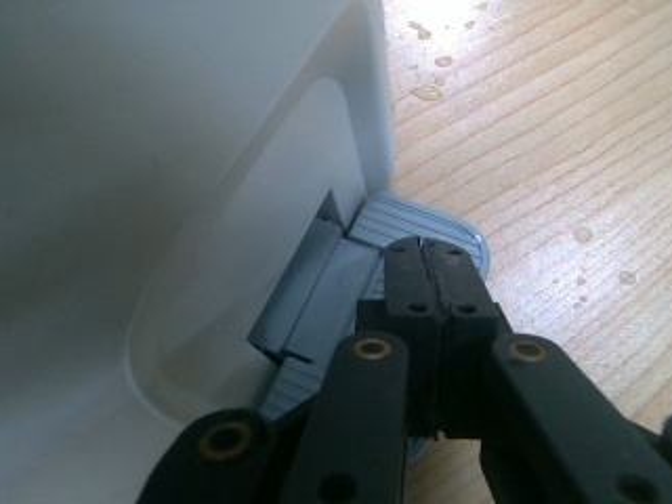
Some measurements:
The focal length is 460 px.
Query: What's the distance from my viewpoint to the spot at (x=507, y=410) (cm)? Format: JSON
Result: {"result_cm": 6.0}
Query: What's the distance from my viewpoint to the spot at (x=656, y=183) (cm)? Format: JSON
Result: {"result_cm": 12.5}
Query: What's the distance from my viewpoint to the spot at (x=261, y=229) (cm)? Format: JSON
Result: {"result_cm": 8.5}
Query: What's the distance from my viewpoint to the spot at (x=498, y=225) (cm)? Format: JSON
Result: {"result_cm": 12.8}
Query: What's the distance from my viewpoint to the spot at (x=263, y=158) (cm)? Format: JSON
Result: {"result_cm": 7.5}
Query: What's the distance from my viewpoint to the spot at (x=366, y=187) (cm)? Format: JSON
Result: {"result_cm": 11.2}
